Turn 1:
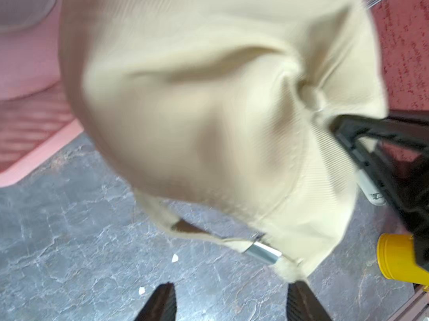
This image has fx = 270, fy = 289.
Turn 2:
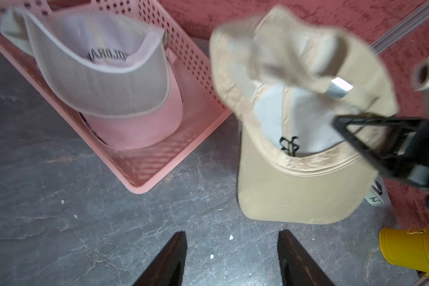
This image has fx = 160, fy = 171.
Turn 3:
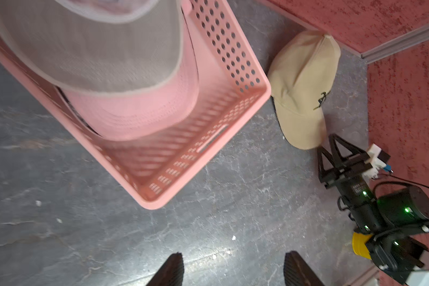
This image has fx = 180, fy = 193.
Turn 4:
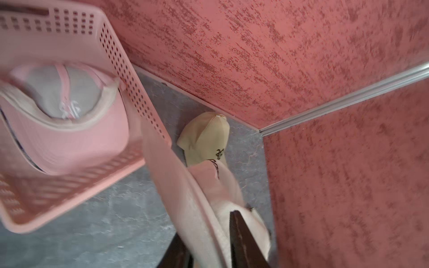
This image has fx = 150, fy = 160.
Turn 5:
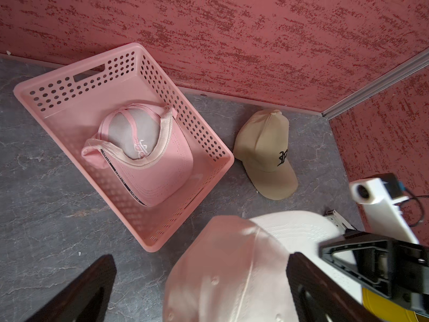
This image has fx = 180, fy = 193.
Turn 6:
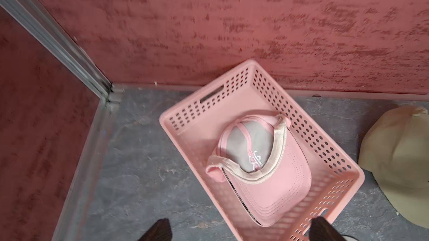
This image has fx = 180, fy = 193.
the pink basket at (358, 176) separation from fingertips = 34 cm
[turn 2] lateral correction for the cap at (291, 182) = Right
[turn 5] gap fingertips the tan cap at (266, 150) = 43 cm
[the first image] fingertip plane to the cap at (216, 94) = 3 cm
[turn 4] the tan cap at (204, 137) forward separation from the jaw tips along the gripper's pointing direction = 33 cm
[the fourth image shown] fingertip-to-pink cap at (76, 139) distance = 34 cm
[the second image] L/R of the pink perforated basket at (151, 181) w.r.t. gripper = Left
